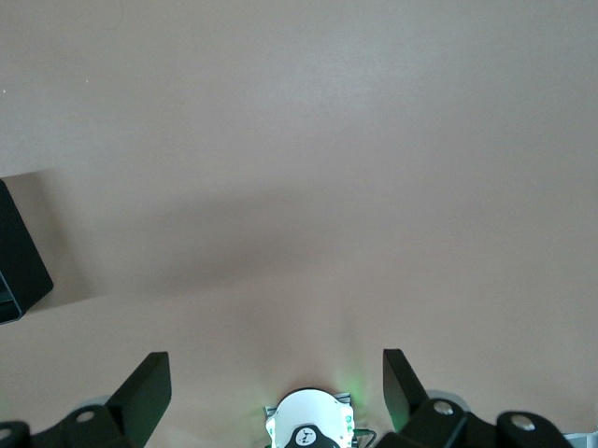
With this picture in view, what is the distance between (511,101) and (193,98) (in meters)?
0.534

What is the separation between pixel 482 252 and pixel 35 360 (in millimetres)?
904

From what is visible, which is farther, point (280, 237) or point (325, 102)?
point (280, 237)

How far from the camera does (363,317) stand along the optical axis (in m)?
0.706

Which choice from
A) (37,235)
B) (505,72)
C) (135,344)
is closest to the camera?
(505,72)

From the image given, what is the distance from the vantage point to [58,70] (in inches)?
23.05

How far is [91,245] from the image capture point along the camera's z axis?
2.173 feet

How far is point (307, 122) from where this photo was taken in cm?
61.2

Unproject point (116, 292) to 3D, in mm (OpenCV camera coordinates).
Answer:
(-353, 128, 686)

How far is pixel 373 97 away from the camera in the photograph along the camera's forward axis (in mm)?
602

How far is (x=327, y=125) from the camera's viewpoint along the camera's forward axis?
24.12 inches

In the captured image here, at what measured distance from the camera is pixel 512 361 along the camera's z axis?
0.736 metres

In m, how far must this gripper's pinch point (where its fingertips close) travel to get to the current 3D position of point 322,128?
0.505

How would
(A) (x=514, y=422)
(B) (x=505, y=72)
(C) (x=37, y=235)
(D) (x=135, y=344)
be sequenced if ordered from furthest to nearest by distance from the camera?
(D) (x=135, y=344)
(C) (x=37, y=235)
(B) (x=505, y=72)
(A) (x=514, y=422)

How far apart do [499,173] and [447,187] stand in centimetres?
9.5

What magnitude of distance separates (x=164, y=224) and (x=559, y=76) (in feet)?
2.370

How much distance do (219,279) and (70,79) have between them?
1.377ft

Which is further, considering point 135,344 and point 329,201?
point 135,344

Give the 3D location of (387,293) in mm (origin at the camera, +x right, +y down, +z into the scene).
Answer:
(165, 131, 693)

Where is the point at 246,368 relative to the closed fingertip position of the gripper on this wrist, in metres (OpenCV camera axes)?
(-0.101, 0.231, 0.568)

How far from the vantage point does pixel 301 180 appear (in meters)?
0.636

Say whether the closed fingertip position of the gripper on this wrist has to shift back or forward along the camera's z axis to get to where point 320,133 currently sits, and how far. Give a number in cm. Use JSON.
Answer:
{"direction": "forward", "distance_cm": 45.2}

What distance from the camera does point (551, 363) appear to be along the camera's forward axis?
2.423ft

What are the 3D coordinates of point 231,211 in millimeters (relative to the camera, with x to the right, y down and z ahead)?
(-126, -25, 649)

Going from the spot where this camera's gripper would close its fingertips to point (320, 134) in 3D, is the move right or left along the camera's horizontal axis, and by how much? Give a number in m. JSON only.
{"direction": "right", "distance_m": 0.043}

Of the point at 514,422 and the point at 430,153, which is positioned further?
the point at 430,153

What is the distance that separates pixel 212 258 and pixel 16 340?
17.10 inches
